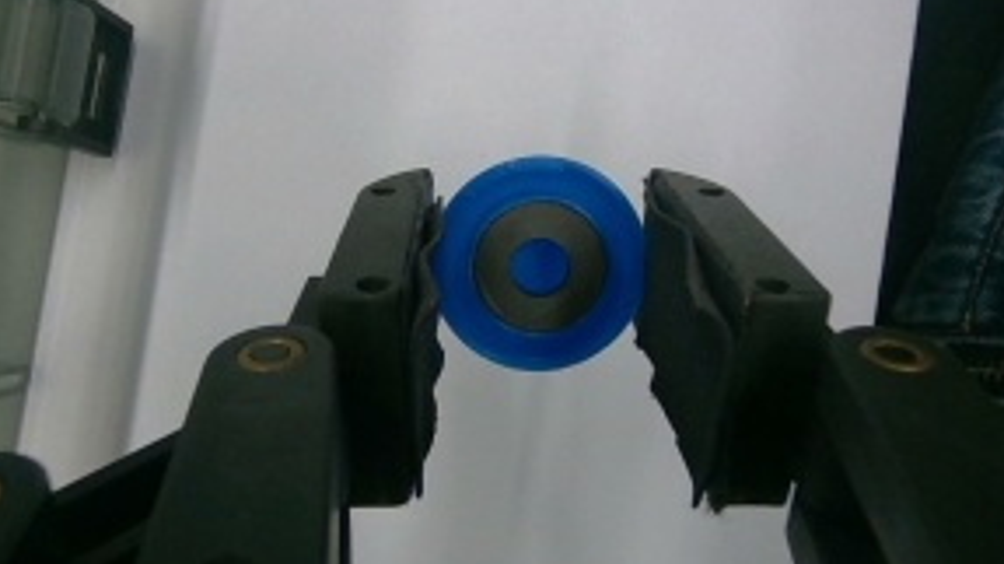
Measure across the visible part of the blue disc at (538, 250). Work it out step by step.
Real span ≈ 2.7 cm
Opposite edges: (538, 159), (538, 369)
Span in the image = 369 − 159 = 210 px
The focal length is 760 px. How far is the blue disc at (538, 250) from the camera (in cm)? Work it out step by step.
Distance = focal length × real span / span in the image = 760 × 2.7 / 210 = 9.8 cm
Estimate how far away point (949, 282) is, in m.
0.194
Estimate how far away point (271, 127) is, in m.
0.153
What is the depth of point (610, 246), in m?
0.096
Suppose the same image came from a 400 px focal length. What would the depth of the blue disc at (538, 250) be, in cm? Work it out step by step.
Distance = focal length × real span / span in the image = 400 × 2.7 / 210 = 5.1 cm
